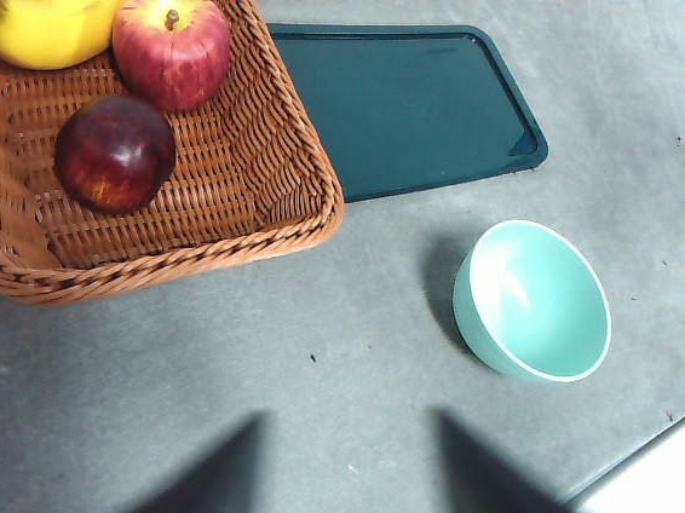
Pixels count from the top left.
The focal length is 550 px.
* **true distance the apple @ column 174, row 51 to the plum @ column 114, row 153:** 0.076m
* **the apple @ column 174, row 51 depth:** 0.322m
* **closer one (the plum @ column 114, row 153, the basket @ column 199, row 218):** the plum
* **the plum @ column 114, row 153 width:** 0.067m
